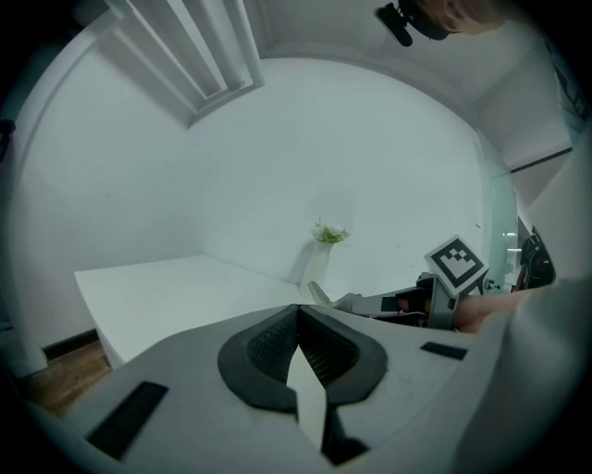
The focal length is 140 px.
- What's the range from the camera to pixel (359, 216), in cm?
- 65.1 centimeters.
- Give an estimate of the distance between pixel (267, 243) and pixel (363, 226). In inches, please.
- 19.0 inches.
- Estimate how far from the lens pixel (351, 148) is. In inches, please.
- 26.3 inches.
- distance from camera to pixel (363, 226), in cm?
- 64.6 centimeters.
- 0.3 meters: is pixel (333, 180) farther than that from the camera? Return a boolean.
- True
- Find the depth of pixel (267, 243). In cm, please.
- 68.4 centimeters.
